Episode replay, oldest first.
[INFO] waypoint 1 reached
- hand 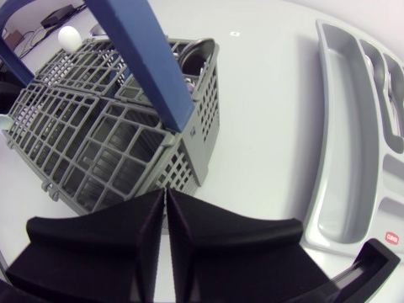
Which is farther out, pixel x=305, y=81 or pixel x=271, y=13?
Pixel x=271, y=13.

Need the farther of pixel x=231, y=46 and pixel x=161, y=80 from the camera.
Pixel x=231, y=46.

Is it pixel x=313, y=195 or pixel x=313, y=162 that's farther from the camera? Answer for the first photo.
Pixel x=313, y=162.

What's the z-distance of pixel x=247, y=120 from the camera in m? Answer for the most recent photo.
0.237 metres.

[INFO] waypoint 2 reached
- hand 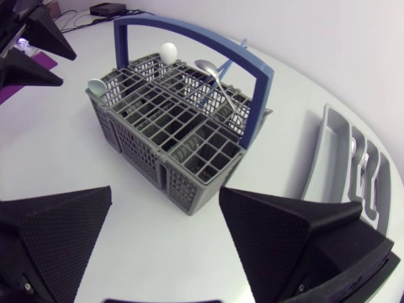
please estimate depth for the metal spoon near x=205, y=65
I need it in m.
0.246 metres.

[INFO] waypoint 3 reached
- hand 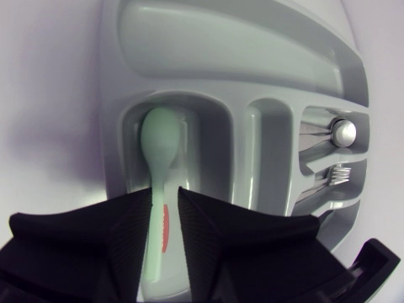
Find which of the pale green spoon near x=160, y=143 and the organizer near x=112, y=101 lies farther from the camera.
The pale green spoon.

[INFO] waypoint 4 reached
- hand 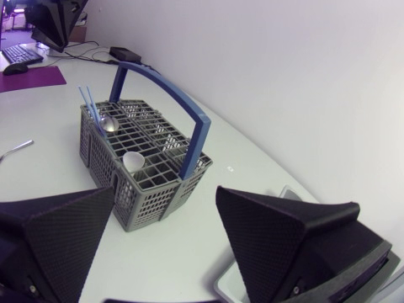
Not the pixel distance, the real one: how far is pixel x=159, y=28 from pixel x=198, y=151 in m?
1.038 metres.

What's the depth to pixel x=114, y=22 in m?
1.207 metres.

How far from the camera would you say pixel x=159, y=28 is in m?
0.945 metres.

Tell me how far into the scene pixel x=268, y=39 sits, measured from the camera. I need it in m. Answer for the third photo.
0.161 metres.

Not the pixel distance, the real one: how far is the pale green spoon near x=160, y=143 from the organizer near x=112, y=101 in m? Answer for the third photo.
0.037 metres.

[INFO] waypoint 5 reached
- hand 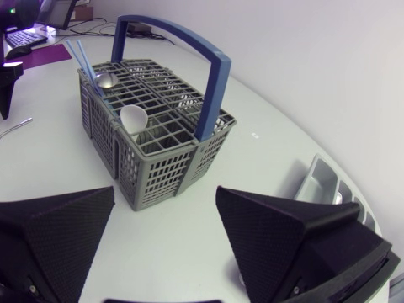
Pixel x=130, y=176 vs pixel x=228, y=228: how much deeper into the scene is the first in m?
0.115 metres.

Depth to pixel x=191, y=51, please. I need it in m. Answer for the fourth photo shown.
0.860 metres.

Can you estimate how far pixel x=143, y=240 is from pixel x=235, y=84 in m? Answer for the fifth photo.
0.646 metres.

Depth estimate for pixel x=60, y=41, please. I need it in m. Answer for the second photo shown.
0.151 metres.

